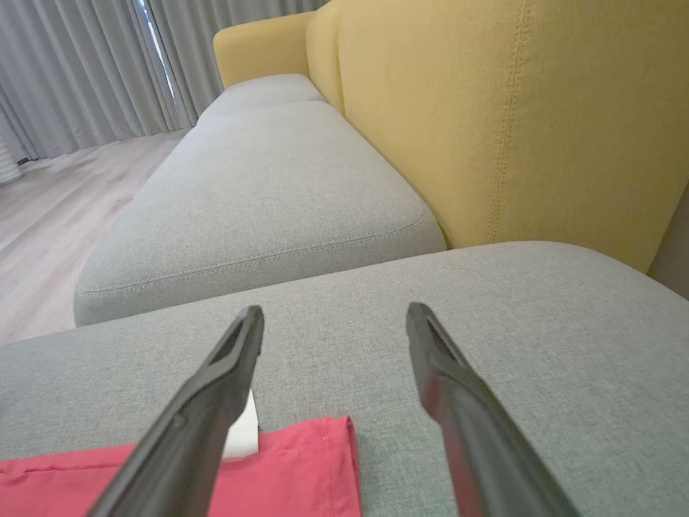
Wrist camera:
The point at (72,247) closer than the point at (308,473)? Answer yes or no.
no
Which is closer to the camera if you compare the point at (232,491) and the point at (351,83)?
point at (232,491)
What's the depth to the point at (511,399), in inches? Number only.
8.2
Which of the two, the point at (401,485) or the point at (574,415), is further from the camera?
point at (574,415)
